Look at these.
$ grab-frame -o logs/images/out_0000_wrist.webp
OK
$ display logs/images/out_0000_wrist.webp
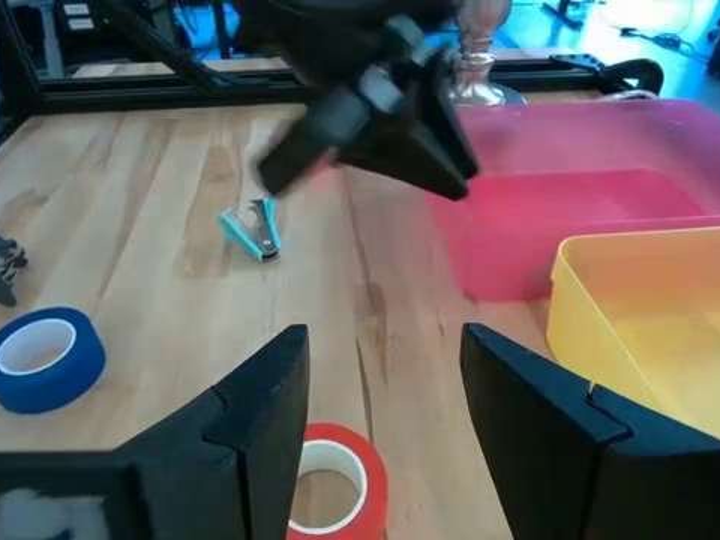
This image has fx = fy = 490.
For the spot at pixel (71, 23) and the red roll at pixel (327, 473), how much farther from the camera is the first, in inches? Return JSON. {"result_in": 49.5}
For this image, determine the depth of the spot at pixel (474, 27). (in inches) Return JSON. {"result_in": 17.1}
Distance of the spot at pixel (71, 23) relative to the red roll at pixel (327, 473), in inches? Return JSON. {"result_in": 69.9}
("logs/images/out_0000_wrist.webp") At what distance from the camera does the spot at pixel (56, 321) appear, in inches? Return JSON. {"result_in": 11.3}
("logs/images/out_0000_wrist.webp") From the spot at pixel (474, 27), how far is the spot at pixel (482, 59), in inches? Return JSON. {"result_in": 1.7}
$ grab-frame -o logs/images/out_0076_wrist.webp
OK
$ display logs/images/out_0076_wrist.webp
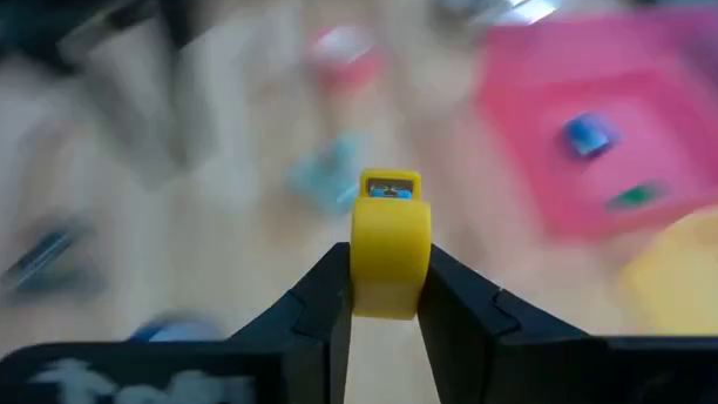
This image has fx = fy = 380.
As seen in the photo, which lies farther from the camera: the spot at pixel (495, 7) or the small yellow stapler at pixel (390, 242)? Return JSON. {"result": "spot at pixel (495, 7)"}
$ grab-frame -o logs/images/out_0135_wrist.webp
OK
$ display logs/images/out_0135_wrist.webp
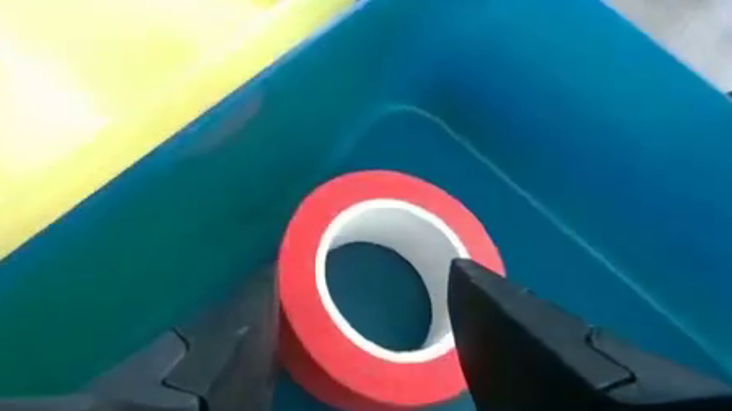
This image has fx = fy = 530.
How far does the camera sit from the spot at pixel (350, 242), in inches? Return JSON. {"result_in": 6.3}
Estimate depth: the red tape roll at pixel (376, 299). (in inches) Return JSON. {"result_in": 6.1}
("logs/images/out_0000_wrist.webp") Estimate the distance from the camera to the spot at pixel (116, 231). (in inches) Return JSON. {"result_in": 15.8}
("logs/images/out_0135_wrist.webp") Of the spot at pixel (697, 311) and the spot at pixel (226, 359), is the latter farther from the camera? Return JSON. {"result": false}
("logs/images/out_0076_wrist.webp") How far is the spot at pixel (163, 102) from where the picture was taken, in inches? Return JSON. {"result_in": 13.1}
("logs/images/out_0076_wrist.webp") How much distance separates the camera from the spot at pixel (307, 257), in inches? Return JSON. {"result_in": 10.6}
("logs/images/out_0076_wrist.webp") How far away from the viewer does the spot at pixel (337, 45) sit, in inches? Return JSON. {"result_in": 14.6}
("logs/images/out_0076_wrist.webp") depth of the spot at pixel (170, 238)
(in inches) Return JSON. {"result_in": 10.5}
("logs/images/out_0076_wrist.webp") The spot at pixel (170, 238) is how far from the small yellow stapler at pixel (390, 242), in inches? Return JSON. {"result_in": 9.0}
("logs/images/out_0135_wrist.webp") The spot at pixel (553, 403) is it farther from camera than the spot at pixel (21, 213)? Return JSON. {"result": false}
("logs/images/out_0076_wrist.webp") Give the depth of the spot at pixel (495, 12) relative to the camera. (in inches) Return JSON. {"result_in": 15.1}
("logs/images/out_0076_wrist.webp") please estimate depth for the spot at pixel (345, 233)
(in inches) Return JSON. {"result_in": 11.1}
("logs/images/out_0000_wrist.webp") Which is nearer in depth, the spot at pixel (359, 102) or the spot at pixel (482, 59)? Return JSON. {"result": "spot at pixel (359, 102)"}
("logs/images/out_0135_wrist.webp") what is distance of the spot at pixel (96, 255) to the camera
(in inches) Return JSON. {"result_in": 3.4}
